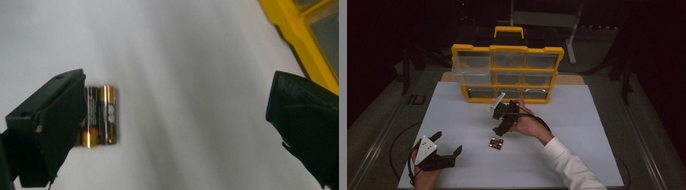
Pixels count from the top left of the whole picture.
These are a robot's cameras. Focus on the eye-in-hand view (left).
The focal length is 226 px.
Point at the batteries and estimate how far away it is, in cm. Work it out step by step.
Location: (102, 115)
Edges: (95, 87), (95, 146)
Apparent size = 146 − 87 = 59 px
Actual size ≈ 4.8 cm
Distance from the camera = focal length × actual size ÷ apparent size = 226 × 4.8 ÷ 59 = 18.4 cm
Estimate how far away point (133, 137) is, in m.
0.197
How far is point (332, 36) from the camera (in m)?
0.193
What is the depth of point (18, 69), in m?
0.197
